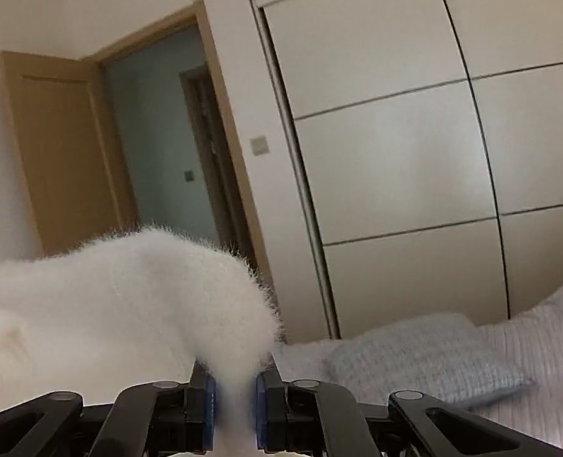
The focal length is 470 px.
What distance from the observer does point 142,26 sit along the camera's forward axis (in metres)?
2.51

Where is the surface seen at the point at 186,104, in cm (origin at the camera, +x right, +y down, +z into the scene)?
(-72.6, -97.9, 355.4)

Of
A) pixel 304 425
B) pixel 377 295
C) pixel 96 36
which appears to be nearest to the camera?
pixel 304 425

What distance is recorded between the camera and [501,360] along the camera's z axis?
0.88m

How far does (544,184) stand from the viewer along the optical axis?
195.7 cm

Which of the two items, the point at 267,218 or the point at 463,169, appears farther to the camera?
the point at 267,218

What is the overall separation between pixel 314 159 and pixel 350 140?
19.8 cm

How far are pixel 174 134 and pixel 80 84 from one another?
1.24 meters

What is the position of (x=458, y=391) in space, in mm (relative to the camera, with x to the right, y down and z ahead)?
(360, 319, 855)

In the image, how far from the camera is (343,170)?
2.26 meters

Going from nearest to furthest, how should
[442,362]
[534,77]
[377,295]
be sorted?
1. [442,362]
2. [534,77]
3. [377,295]

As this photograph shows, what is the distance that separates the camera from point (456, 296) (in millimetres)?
2156

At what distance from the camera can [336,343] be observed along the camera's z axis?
137.9 cm

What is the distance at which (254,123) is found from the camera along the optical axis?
2360 millimetres

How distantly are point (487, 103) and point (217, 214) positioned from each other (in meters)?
2.37

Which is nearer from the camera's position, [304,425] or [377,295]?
[304,425]

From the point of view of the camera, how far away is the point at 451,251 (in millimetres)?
2143

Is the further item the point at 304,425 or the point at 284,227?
the point at 284,227

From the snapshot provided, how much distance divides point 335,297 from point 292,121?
0.91 meters

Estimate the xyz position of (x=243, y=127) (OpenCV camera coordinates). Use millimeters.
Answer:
(-189, -523, 2386)

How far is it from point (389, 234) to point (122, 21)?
1977 mm

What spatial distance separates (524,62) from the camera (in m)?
1.89

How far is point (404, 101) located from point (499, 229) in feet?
2.43
